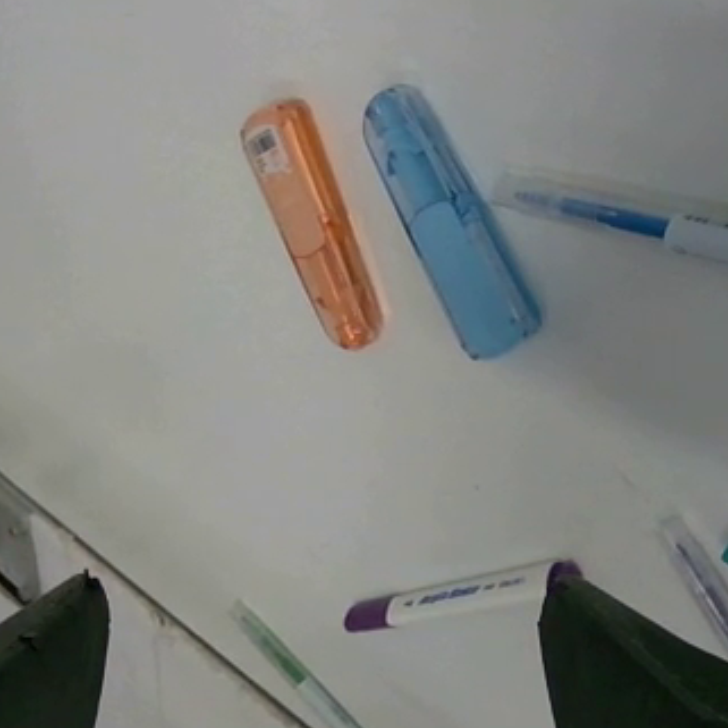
Please find the distance between the blue highlighter @ <484, 293> and the gripper's fingertips. Give it in centimeters. Tell me briefly. Answer: Distance from the fingertips to the blue highlighter @ <484, 293>: 14.1 cm.
Please find the distance between the orange highlighter @ <282, 137> and the gripper's fingertips. Give it in centimeters. Tell me briefly. Answer: Distance from the fingertips to the orange highlighter @ <282, 137>: 18.9 cm.
